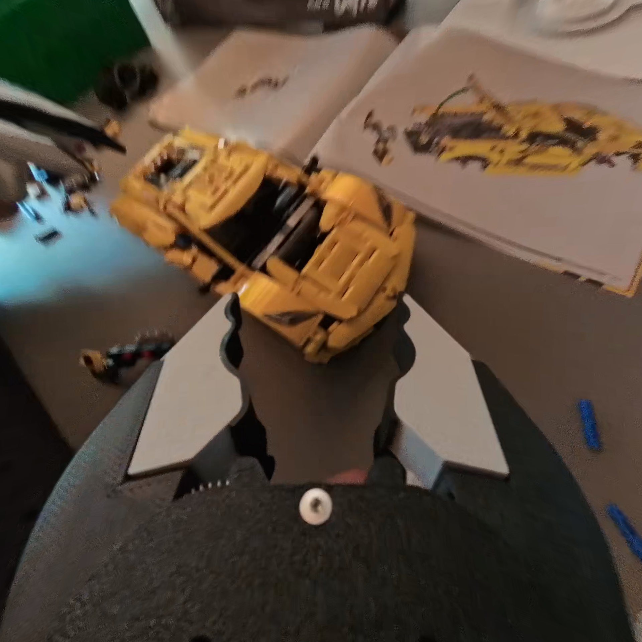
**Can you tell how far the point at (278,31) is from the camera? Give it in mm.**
Somewhere near 369 millimetres.

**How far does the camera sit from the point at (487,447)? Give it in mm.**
About 63 millimetres from the camera.

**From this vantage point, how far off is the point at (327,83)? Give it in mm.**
Around 276 millimetres.

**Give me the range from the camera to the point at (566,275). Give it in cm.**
I'd say 17.8 centimetres.

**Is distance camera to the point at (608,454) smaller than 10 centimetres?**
No.

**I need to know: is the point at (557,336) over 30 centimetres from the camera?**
No.

